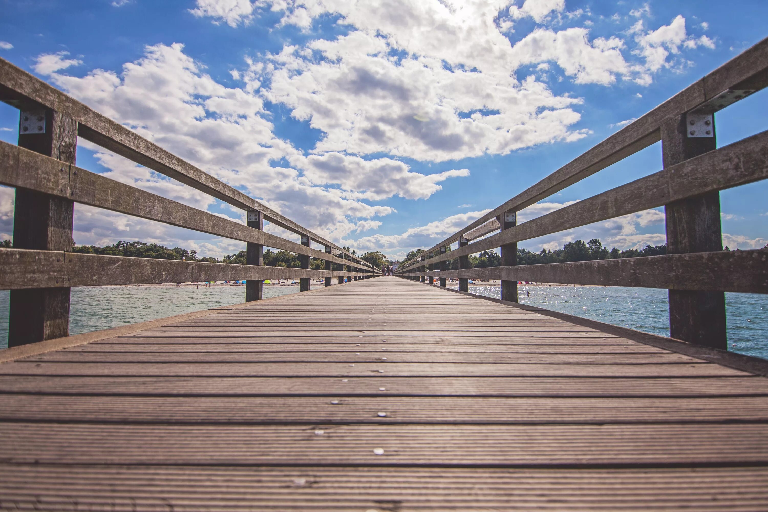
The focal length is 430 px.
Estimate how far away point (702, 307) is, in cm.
182.0
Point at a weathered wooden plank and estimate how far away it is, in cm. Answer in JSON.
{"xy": [356, 355], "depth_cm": 171.1}
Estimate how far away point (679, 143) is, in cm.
191.9
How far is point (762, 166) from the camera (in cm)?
152.1
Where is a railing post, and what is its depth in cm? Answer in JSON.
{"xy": [43, 229], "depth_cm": 173.3}
